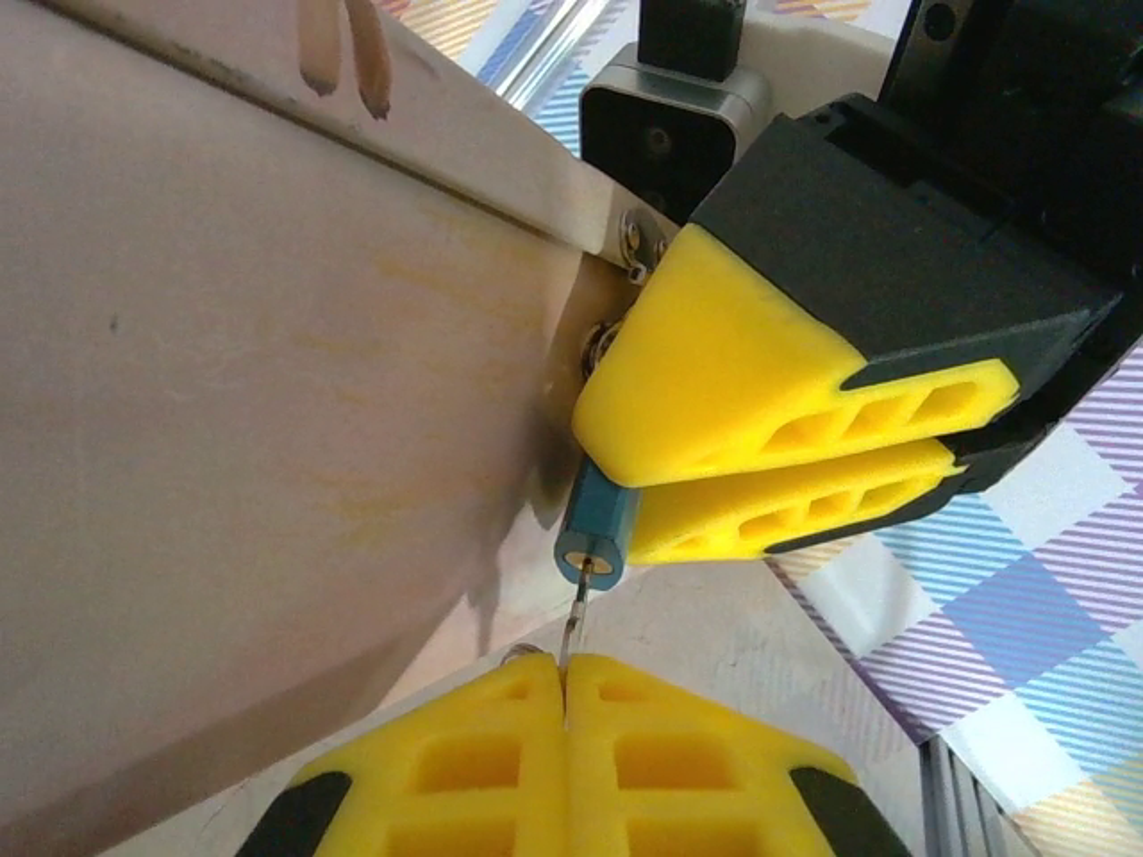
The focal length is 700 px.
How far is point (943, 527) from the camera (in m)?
0.608
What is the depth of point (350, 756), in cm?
6.5
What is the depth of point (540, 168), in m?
0.093
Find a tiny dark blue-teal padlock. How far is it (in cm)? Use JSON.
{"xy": [595, 536], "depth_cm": 10.1}
